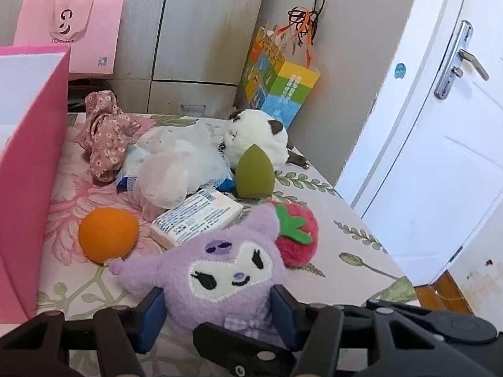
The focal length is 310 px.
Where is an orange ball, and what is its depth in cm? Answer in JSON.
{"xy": [108, 235], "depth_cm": 20.6}
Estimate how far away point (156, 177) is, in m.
0.237
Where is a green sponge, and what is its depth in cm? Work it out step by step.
Pixel: (252, 171)
Edge pixels: (255, 144), (255, 199)
Span in the image = 199 - 144 = 55 px
Physical span ~ 5.6 cm
Distance = focal length * physical span / span in the image = 310 * 5.6 / 55 = 31.6 cm
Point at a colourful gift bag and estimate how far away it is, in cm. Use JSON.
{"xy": [278, 74], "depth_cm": 67.7}
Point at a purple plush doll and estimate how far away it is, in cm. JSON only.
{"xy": [212, 272], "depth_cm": 15.1}
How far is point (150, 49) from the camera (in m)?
0.903
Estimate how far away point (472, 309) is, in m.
1.054
